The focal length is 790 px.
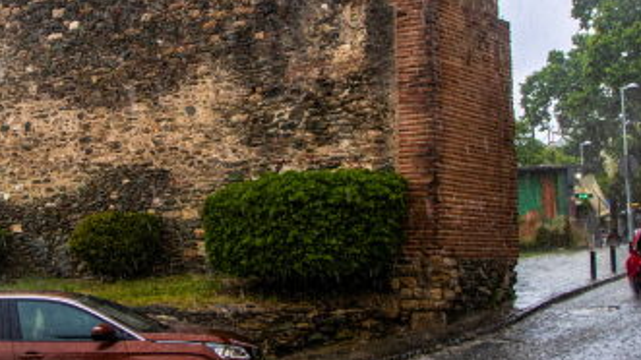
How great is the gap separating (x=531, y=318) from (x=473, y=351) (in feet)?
7.97

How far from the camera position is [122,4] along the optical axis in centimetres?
1313

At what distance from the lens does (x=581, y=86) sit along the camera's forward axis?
44.8m

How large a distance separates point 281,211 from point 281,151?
1.80 metres

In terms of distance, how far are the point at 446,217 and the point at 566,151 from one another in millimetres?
48320

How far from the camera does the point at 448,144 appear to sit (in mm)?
11004

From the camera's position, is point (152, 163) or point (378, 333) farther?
point (152, 163)

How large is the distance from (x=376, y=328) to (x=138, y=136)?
17.1ft

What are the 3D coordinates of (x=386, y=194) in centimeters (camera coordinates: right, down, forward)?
(81, 17, 1018)

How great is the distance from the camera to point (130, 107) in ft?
42.4

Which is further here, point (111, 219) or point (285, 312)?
point (111, 219)

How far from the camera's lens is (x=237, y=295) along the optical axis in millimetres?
10493

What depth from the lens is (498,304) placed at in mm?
11791

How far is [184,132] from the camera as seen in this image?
12.4m

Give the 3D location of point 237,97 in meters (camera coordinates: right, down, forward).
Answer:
(-1.27, -1.26, 11.98)

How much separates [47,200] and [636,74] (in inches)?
1212

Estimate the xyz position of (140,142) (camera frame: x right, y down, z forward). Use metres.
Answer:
(-2.98, -0.62, 12.83)

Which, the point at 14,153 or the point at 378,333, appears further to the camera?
the point at 14,153

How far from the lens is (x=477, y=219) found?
1148cm

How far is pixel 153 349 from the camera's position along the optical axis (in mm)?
6048

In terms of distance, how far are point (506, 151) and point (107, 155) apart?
21.2 ft

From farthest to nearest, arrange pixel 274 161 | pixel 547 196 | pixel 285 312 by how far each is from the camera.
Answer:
pixel 547 196 → pixel 274 161 → pixel 285 312

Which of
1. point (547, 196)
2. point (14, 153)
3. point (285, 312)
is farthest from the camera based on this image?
point (547, 196)
